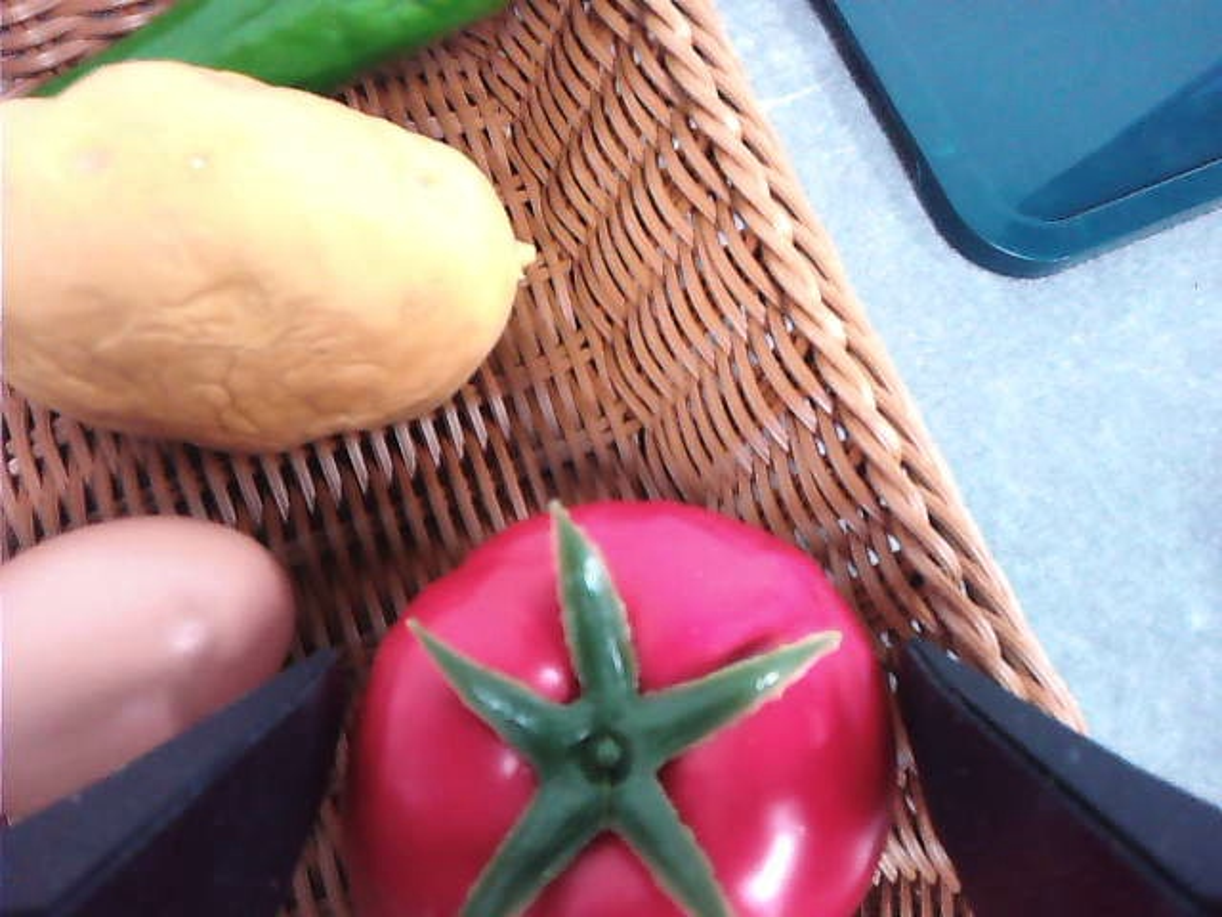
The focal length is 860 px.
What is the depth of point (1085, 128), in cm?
24.0
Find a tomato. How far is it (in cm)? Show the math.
Pixel: (778, 791)
Endpoints: (361, 709), (886, 709)
Span in the image = 886 - 361 = 525 px
True span ≈ 7.2 cm
Depth = focal length * true span / span in the image = 860 * 7.2 / 525 = 11.8 cm
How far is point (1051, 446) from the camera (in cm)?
21.7
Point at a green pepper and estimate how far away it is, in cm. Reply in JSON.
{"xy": [312, 46], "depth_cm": 17.2}
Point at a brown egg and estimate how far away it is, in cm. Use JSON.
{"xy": [138, 621], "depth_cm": 13.7}
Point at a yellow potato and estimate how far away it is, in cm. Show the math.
Pixel: (252, 268)
Endpoints: (218, 445), (282, 88)
Span in the image = sqrt((282 - 218)^2 + (445 - 88)^2) = 363 px
True span ≈ 6.2 cm
Depth = focal length * true span / span in the image = 860 * 6.2 / 363 = 14.7 cm
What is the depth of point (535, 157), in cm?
20.7
